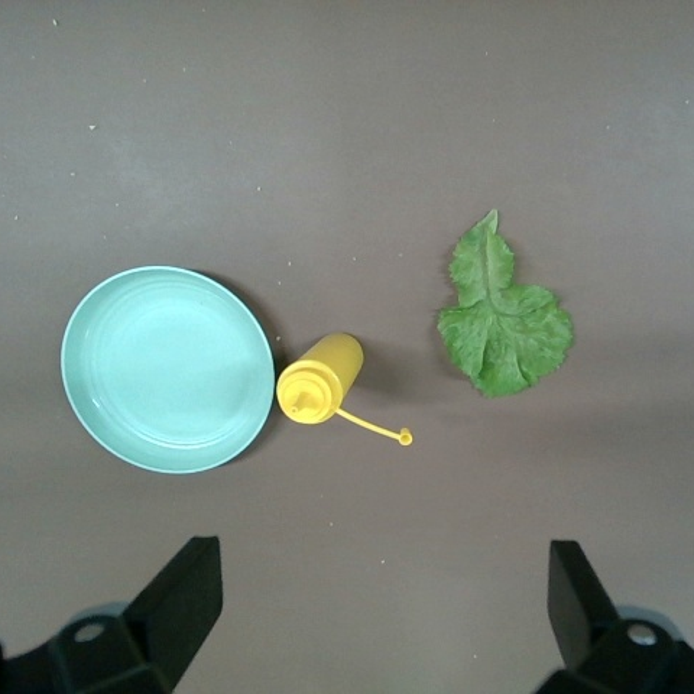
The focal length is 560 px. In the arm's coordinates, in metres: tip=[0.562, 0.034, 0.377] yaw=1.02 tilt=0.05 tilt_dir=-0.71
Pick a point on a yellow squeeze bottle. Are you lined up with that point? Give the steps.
Yellow squeeze bottle: at (313, 386)
Spot straight below the gripper: (415, 345)
Offset right in the image ~ -0.068 m
Offset up in the image ~ -0.003 m
Image right, in the arm's axes = (cos(yaw), sin(yaw)) = (cos(1.02), sin(1.02)) = (0.523, 0.852)
Image up, in the arm's axes = (-sin(yaw), cos(yaw)) = (-0.852, 0.523)
Move = offset right * image right + offset up * image up = -0.068 * (0.523, 0.852) + (-0.003) * (-0.852, 0.523) = (-0.033, -0.060) m
New position = tip + move = (0.562, 0.034) + (-0.033, -0.060) = (0.529, -0.026) m
Distance to move = sqrt((-0.033)**2 + (-0.060)**2) = 0.068 m
Lined up (within 0.02 m)? 0.068 >= 0.02, so no
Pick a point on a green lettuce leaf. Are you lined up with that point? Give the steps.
Green lettuce leaf: at (508, 336)
Spot straight below the gripper: (415, 345)
Offset right in the image ~ 0.088 m
Offset up in the image ~ 0.010 m
Image right, in the arm's axes = (cos(yaw), sin(yaw)) = (cos(1.02), sin(1.02)) = (0.523, 0.852)
Image up, in the arm's axes = (-sin(yaw), cos(yaw)) = (-0.852, 0.523)
Move = offset right * image right + offset up * image up = 0.088 * (0.523, 0.852) + 0.010 * (-0.852, 0.523) = (0.038, 0.080) m
New position = tip + move = (0.562, 0.034) + (0.038, 0.080) = (0.600, 0.114) m
Distance to move = sqrt(0.038**2 + 0.080**2) = 0.089 m
Lined up (within 0.02 m)? 0.089 >= 0.02, so no
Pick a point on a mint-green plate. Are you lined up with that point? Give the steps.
Mint-green plate: at (168, 372)
Spot straight below the gripper: (415, 345)
Offset right in the image ~ -0.239 m
Offset up in the image ~ -0.022 m
Image right, in the arm's axes = (cos(yaw), sin(yaw)) = (cos(1.02), sin(1.02)) = (0.523, 0.852)
Image up, in the arm's axes = (-sin(yaw), cos(yaw)) = (-0.852, 0.523)
Move = offset right * image right + offset up * image up = -0.239 * (0.523, 0.852) + (-0.022) * (-0.852, 0.523) = (-0.106, -0.215) m
New position = tip + move = (0.562, 0.034) + (-0.106, -0.215) = (0.456, -0.181) m
Distance to move = sqrt((-0.106)**2 + (-0.215)**2) = 0.240 m
Lined up (within 0.02 m)? 0.240 >= 0.02, so no
